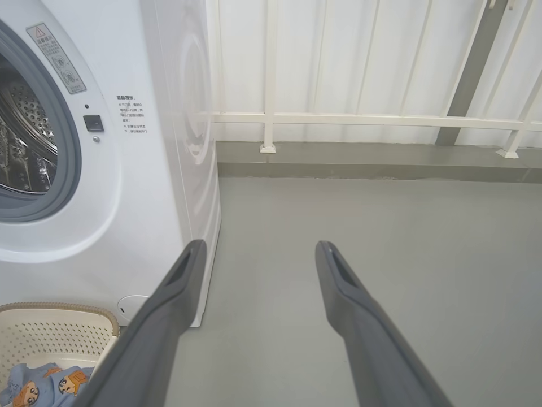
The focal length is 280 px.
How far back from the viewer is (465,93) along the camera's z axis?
117.8cm

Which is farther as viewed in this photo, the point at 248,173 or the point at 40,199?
the point at 248,173

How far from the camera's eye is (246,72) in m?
1.08

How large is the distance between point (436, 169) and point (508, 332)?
678 mm

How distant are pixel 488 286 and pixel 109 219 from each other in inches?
33.22

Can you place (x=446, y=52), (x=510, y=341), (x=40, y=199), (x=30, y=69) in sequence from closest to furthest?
(x=30, y=69)
(x=40, y=199)
(x=510, y=341)
(x=446, y=52)

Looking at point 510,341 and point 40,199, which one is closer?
point 40,199

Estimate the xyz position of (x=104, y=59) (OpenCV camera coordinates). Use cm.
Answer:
(-18.0, -15.5, 28.6)

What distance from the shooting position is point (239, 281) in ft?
2.27

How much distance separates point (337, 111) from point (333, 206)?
17.82 inches

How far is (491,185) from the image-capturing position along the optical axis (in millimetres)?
1101

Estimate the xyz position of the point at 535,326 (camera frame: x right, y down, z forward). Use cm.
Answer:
(57.1, 26.5, 61.7)

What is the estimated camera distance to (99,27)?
0.27 meters

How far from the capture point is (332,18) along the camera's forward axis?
1009mm

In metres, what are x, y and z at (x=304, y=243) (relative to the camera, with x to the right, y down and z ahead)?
(0.093, 0.115, 0.812)

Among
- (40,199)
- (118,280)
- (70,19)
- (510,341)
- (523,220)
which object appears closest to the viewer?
(70,19)

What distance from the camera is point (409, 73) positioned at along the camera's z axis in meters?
1.11

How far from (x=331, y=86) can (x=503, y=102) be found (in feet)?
2.20

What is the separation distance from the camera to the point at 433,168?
1.13 m

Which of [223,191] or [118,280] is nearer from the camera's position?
[118,280]

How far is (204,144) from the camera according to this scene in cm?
58.9

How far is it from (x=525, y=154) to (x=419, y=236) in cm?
78.2

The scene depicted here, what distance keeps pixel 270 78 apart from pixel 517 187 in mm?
1013
